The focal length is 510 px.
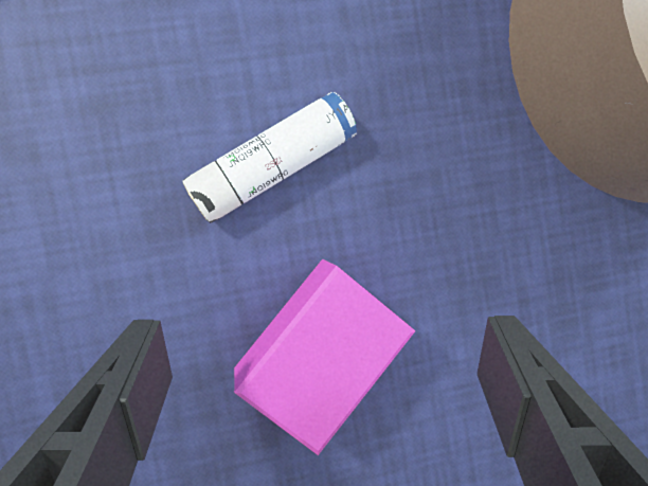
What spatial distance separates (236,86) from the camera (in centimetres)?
15.0

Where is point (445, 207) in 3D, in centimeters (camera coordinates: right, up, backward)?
(3.9, 1.2, -16.3)

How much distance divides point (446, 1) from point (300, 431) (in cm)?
13.6

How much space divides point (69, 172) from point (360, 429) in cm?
11.7

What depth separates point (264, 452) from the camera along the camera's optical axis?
15.7 centimetres

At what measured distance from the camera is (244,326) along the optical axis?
0.505ft

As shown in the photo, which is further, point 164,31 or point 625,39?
point 164,31

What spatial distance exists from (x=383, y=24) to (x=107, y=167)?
0.094 meters

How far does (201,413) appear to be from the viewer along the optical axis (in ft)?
0.502

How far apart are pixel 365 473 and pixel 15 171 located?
0.454ft

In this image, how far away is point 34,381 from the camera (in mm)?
145

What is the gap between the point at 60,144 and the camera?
0.143m

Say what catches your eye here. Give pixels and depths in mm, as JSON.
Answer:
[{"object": "block", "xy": [320, 356], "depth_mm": 133}, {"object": "battery", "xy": [271, 157], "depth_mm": 139}]

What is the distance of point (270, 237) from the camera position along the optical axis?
154mm

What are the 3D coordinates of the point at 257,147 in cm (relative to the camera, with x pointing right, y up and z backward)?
(-1.8, 2.6, -13.9)

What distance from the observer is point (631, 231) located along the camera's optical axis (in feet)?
0.573
